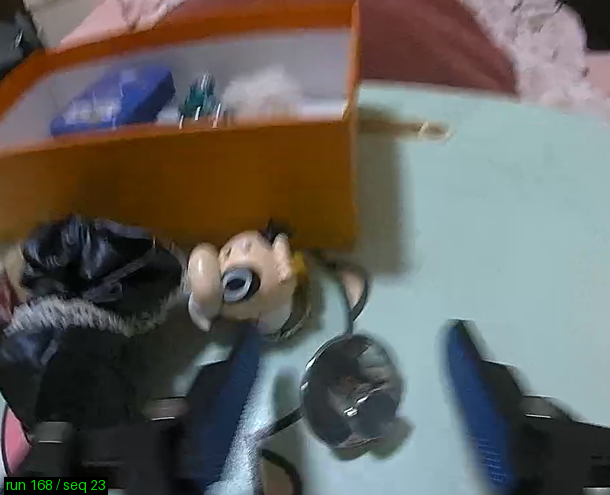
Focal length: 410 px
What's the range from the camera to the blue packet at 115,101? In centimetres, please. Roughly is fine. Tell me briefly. That's 20 centimetres.
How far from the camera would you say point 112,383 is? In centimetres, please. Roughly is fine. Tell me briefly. Depth: 12 centimetres.
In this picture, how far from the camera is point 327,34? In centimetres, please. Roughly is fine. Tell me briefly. Estimated at 21 centimetres.
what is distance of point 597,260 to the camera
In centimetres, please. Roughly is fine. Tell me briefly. Estimated at 15 centimetres.
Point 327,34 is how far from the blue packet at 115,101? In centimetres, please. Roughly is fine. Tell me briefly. Straight line: 13 centimetres.
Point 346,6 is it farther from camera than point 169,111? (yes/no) No
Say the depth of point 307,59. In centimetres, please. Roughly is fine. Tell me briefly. Its depth is about 22 centimetres.
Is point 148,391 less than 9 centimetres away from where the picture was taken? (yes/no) No
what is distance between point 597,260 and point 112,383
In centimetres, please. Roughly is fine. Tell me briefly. My estimate is 20 centimetres.
